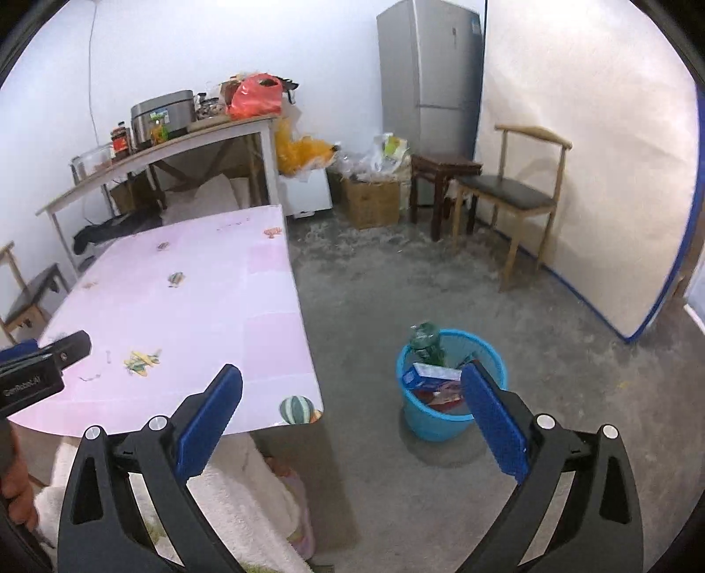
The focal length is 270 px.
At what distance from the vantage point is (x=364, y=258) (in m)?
1.343

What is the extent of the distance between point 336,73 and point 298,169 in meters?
0.932

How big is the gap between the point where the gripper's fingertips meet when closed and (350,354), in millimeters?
765

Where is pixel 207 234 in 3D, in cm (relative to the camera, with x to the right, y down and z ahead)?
(-32.7, -13.2, 55.7)

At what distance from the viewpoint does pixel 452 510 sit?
0.450m

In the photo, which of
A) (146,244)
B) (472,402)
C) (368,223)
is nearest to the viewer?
(472,402)

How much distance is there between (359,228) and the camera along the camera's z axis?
5.303ft

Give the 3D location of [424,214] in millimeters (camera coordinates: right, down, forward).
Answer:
(515, -524, 1755)

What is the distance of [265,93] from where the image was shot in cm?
82.7

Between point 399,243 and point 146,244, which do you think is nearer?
point 146,244

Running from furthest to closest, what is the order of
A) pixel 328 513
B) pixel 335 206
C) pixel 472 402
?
pixel 335 206 > pixel 328 513 > pixel 472 402

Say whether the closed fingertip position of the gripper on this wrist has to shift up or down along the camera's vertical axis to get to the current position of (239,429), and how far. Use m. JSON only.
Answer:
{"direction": "down", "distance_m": 0.084}

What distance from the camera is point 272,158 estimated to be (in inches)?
33.15

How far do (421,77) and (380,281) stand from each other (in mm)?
1351

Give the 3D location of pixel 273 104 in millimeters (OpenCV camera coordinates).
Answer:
(-309, -765, 884)

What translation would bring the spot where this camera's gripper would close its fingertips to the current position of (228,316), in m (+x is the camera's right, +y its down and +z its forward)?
(-0.157, -0.004, 0.196)

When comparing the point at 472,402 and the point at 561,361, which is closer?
the point at 472,402

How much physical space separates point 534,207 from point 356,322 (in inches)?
32.92

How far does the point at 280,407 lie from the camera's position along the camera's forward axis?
0.222m

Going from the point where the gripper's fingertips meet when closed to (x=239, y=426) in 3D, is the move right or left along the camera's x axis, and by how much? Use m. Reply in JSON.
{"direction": "left", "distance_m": 0.098}

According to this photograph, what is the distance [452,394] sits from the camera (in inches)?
22.87

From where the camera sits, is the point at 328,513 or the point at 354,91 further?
the point at 354,91

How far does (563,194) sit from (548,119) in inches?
16.45

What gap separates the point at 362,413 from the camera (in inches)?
27.62

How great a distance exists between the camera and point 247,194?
4.530 feet

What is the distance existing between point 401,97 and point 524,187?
3.744 feet

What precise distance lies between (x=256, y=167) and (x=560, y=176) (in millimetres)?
1648
